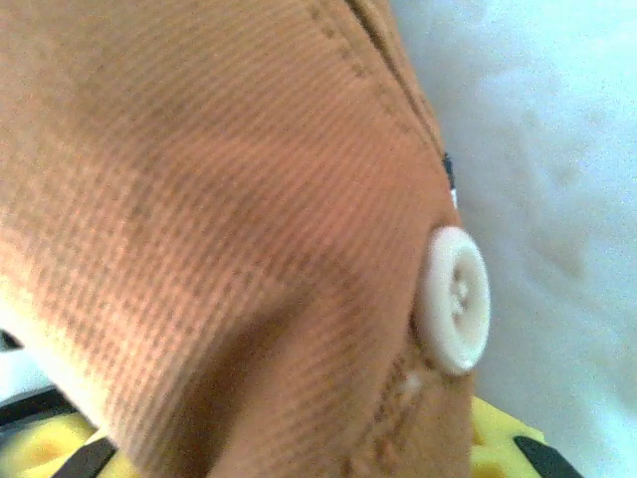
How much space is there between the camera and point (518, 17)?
8.8 cm

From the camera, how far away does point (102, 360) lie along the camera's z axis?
49mm

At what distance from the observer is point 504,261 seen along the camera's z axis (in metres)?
0.10

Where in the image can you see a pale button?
[454, 299]

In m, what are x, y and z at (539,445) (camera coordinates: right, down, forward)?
(0.037, 0.034, 0.065)

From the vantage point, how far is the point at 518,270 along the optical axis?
3.91 inches

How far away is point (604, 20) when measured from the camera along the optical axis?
7.5 centimetres

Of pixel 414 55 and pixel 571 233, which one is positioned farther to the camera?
pixel 414 55

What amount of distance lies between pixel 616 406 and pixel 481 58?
0.09 m

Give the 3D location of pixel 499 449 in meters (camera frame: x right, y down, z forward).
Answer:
(0.029, 0.033, 0.062)

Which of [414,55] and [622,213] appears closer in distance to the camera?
[622,213]

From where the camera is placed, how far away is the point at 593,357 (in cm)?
8.8

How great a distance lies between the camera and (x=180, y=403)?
51 mm

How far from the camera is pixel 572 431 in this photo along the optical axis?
95 mm

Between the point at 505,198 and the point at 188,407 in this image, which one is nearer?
the point at 188,407

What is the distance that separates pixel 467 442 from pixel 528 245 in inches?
2.18

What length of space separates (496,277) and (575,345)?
0.078ft
